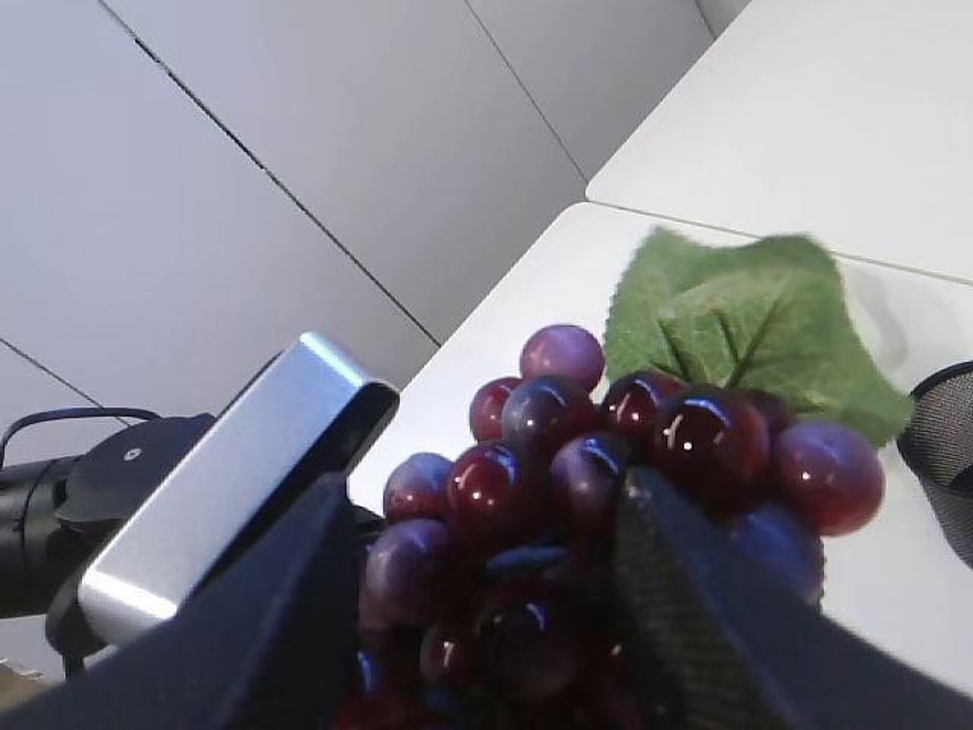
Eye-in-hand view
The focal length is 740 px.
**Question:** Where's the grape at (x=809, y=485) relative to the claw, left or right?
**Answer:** right

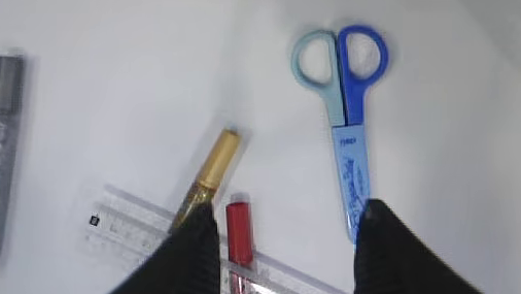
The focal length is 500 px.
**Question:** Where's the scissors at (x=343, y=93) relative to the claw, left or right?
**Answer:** right

